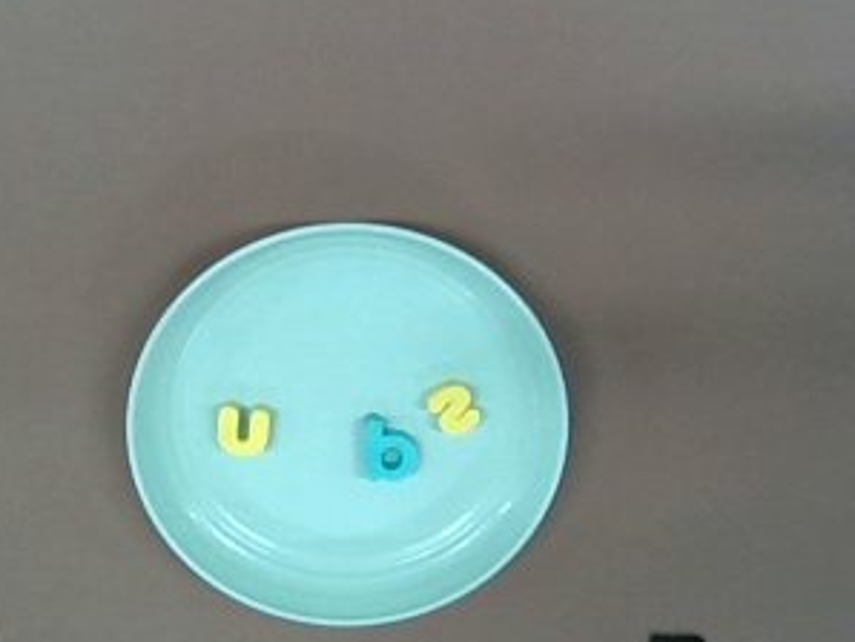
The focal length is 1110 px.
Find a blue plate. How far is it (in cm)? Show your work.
Pixel: (348, 399)
Endpoints: (127, 424), (566, 424)
Apparent size = 566 - 127 = 439 px
Actual size ≈ 19.7 cm
Distance from the camera = focal length × actual size / apparent size = 1110 × 19.7 / 439 = 49.8 cm
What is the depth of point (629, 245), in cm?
50.4
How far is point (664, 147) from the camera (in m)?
0.492
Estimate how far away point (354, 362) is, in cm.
51.1
